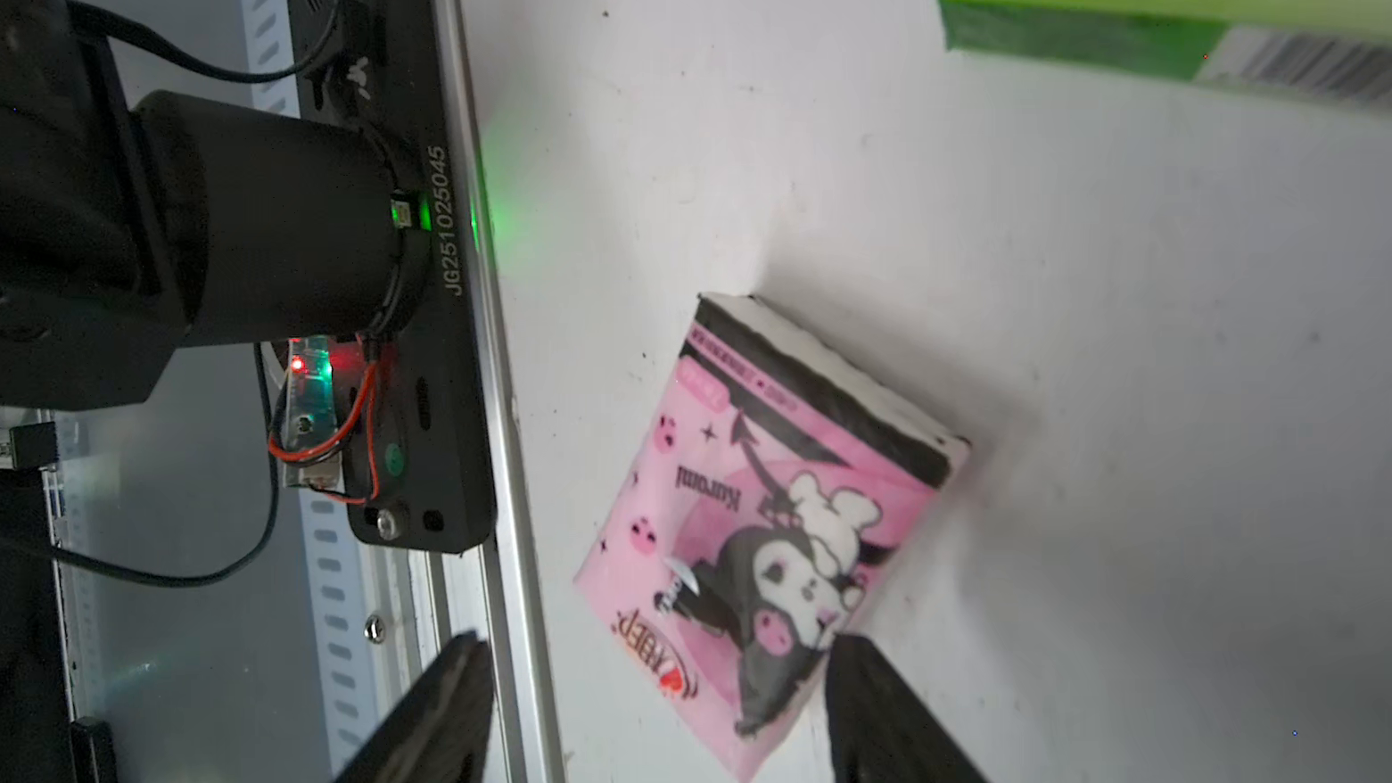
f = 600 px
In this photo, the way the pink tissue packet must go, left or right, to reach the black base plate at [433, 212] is left.
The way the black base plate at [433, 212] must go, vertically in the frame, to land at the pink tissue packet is down.
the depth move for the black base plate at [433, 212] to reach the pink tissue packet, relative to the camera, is closer
